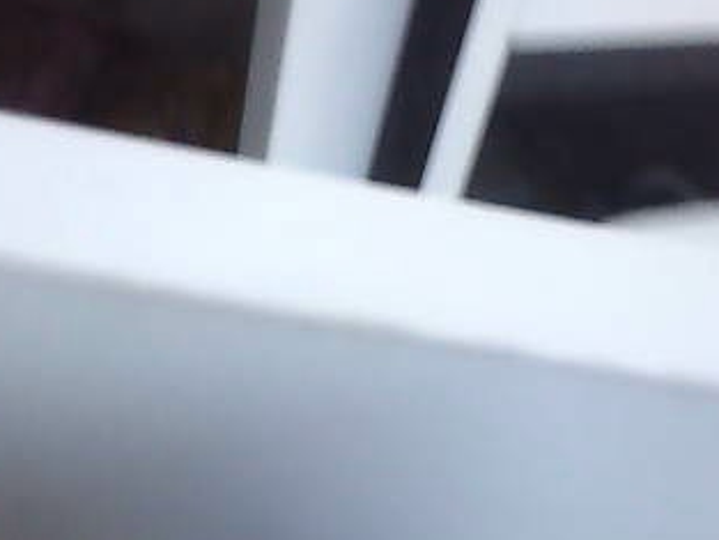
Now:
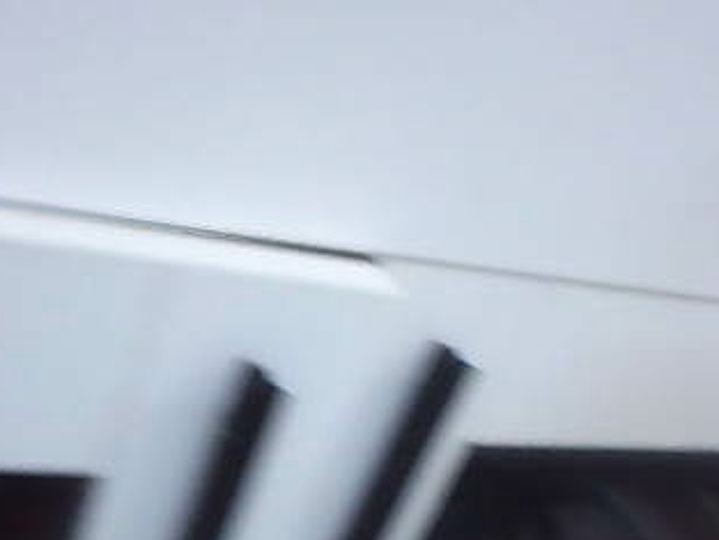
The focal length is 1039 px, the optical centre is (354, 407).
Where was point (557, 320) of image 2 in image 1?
out of view
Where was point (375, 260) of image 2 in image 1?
out of view
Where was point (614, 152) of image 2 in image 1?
out of view
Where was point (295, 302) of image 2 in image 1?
out of view
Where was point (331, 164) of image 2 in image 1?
out of view
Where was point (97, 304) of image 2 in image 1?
out of view
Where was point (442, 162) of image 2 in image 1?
out of view
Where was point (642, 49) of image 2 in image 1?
out of view
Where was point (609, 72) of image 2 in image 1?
out of view
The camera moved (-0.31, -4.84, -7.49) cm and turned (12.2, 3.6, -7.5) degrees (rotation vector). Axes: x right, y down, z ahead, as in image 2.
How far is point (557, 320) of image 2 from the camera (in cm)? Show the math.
In image 1: out of view, so can't triangulate
Depth ~ 37.1 cm
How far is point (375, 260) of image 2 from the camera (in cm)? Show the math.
In image 1: out of view, so can't triangulate
Depth ~ 32.1 cm
